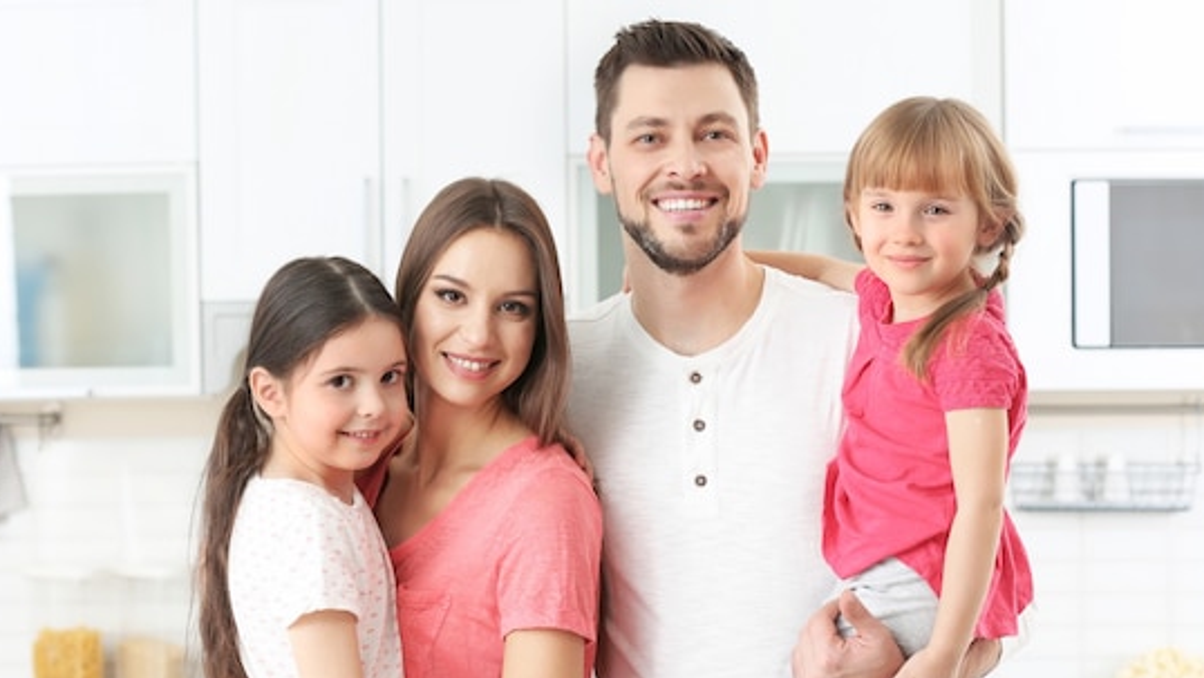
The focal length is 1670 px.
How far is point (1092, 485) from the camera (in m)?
3.47
